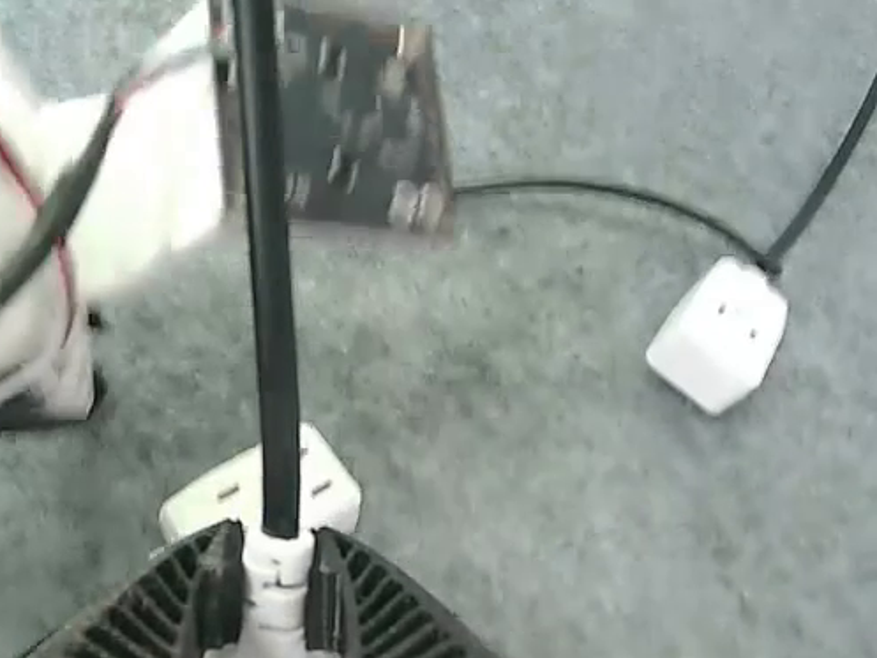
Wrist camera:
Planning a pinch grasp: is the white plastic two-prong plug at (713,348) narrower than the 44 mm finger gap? Yes
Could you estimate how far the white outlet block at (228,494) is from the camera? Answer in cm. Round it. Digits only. 20
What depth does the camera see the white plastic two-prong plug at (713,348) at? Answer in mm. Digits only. 243
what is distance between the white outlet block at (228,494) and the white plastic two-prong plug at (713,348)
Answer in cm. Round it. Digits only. 15
